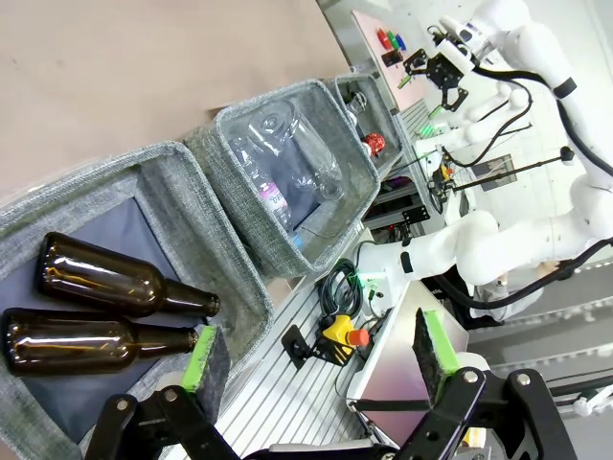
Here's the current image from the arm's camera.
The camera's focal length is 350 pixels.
The picture puts point (529, 199) at a depth of 282.4 centimeters.
From the viewpoint of this photo, point (341, 287) is 86.3 centimeters away.
Point (530, 334) is farther from the camera than point (456, 29) by 214.1 centimeters.
